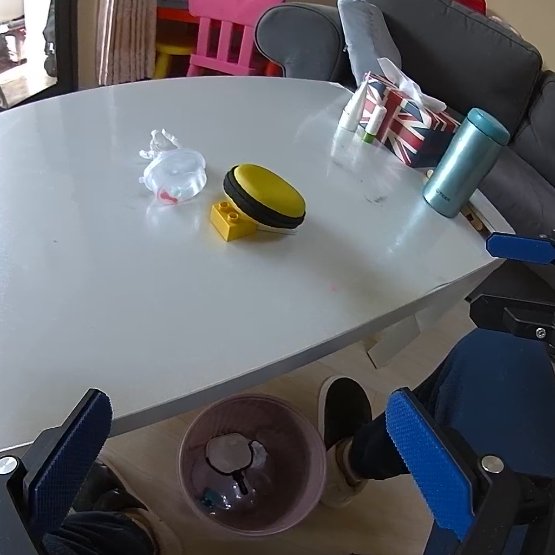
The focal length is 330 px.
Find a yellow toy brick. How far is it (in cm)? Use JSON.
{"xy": [228, 221], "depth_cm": 28.2}
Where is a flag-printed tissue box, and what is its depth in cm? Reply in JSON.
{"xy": [418, 136], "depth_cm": 42.0}
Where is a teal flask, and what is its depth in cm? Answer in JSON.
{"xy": [472, 152], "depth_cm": 32.2}
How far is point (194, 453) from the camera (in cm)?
56.5
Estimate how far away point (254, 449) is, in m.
0.597
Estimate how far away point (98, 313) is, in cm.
23.3
